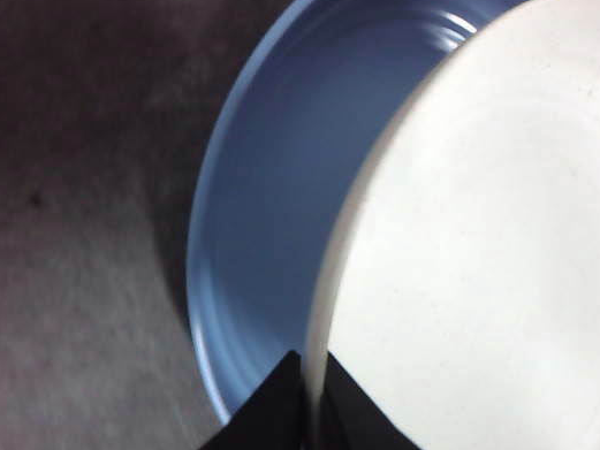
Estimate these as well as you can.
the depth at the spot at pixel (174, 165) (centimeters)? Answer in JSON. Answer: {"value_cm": 16.2}
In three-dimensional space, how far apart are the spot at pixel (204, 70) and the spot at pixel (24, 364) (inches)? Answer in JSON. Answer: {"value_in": 3.9}
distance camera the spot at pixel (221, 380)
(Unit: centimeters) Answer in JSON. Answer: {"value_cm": 16.4}
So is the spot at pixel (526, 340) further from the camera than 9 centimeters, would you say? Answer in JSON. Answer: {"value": true}
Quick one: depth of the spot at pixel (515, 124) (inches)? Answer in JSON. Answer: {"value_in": 6.4}
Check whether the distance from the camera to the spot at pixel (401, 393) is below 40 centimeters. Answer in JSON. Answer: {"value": true}
